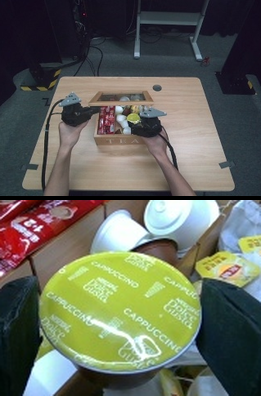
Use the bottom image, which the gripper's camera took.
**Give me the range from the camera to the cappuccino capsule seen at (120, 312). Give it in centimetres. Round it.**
9 centimetres

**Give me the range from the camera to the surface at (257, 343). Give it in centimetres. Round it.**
7 centimetres

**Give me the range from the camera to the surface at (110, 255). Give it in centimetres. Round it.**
10 centimetres

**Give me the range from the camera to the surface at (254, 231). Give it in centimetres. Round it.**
22 centimetres

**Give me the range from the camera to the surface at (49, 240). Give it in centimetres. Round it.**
18 centimetres

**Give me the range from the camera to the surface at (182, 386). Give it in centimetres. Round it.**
13 centimetres

